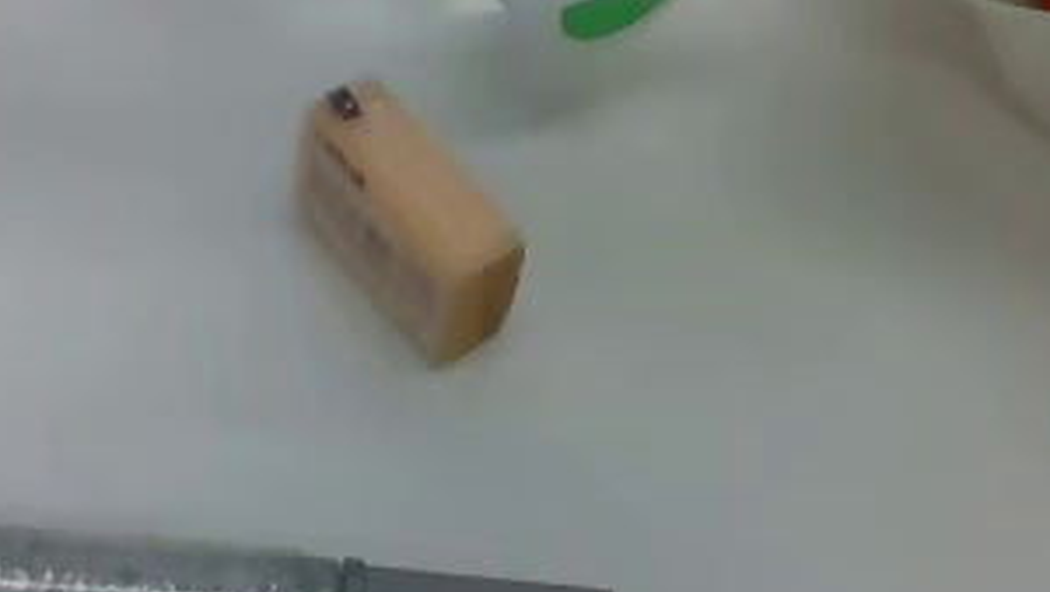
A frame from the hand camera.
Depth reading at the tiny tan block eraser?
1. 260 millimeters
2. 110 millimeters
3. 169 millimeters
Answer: 1. 260 millimeters
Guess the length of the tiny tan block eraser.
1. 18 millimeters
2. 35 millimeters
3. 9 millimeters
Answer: 2. 35 millimeters
